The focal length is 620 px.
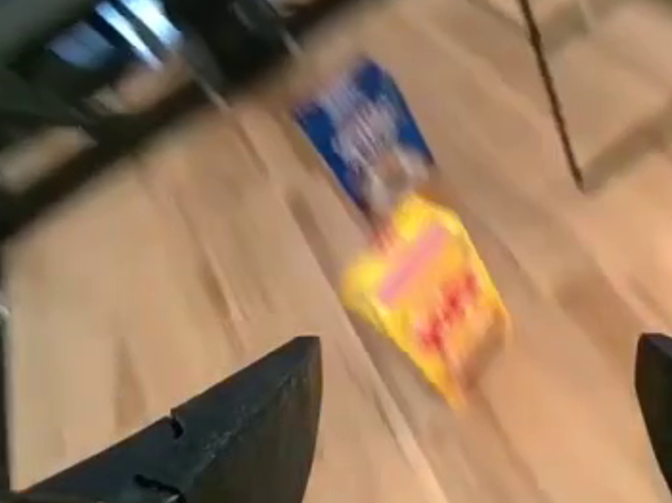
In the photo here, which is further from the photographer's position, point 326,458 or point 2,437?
point 2,437

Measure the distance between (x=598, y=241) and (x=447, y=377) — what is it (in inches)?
5.86

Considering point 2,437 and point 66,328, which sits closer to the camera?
point 2,437

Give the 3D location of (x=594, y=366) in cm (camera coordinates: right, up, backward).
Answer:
(16.5, -7.4, -37.7)

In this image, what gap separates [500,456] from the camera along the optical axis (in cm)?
37.5

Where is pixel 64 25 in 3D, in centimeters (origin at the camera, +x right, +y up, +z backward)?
(-40.9, 34.6, -101.6)

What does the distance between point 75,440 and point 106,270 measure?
0.599 ft

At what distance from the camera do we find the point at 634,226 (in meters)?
0.415

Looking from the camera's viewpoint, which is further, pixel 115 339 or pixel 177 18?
pixel 177 18

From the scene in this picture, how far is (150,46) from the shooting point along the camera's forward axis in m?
0.897

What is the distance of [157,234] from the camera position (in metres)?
0.667

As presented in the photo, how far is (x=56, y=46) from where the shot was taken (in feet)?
3.386

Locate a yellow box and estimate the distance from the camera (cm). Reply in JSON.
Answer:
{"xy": [425, 308], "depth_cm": 34.7}

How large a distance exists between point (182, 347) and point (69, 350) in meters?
0.137

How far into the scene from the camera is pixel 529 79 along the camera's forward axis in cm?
54.4

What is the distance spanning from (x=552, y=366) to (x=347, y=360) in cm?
15.4

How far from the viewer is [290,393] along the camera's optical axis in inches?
3.51

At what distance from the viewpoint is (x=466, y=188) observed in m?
0.507
